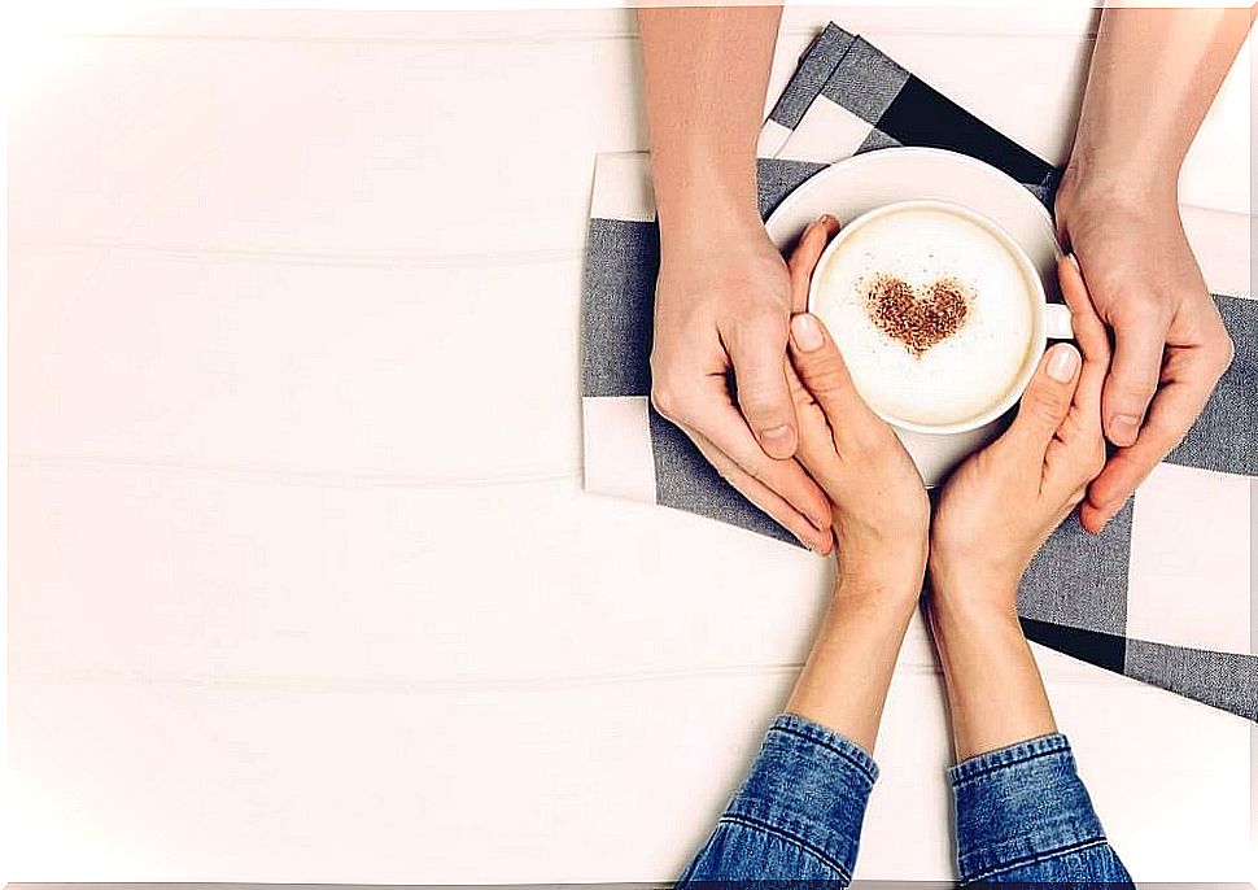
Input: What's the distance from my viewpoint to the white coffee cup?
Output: Around 82.1 centimeters.
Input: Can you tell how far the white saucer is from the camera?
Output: Estimated at 86.7 centimeters.
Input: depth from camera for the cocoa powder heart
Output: Roughly 82.2 centimeters from the viewpoint.
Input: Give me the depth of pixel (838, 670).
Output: Roughly 85.8 centimeters from the viewpoint.
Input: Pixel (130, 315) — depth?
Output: Depth: 91.9 centimeters.
